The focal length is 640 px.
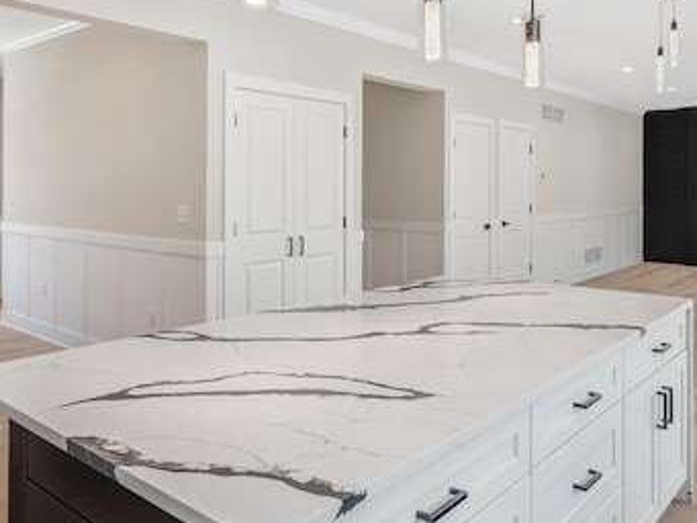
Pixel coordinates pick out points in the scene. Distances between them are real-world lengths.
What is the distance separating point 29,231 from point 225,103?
8.58 feet

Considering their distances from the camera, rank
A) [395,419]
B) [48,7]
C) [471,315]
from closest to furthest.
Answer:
[395,419]
[471,315]
[48,7]

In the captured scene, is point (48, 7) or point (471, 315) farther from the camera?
point (48, 7)

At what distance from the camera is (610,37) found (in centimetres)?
549

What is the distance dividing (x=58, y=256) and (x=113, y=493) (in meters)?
4.46

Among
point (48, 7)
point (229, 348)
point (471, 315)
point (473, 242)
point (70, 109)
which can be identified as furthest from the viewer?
point (473, 242)

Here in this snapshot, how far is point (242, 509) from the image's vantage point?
93 centimetres

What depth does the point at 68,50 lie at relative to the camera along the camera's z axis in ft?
16.1

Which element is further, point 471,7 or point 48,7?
point 471,7

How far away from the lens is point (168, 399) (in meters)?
1.35

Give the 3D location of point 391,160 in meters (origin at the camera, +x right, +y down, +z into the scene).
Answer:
(0.41, -1.02, 6.35)

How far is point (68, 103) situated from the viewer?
16.2 ft

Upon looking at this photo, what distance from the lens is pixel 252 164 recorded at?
4129mm

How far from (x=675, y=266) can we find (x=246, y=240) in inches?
342

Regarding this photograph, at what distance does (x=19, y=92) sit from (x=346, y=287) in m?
3.46

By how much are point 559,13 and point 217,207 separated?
288 cm

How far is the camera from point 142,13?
3.42 meters

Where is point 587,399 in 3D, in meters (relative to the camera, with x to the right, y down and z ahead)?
(0.64, 0.36, 1.84)

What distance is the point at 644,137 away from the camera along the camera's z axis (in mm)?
10956

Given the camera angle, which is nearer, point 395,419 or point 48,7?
point 395,419

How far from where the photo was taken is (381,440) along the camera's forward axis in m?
1.18

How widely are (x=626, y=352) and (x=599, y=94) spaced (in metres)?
7.67

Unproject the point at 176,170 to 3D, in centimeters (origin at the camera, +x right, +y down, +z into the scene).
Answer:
(-113, -60, 406)
